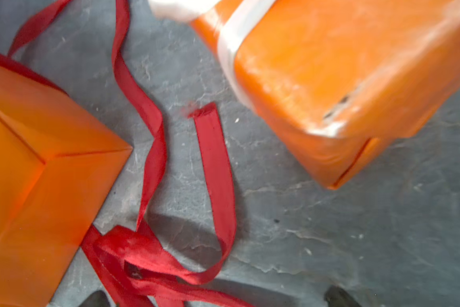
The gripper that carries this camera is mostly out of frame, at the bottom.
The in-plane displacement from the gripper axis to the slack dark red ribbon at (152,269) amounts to 42 mm to the left and 48 mm down.
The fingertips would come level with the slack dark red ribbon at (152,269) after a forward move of 55 mm.
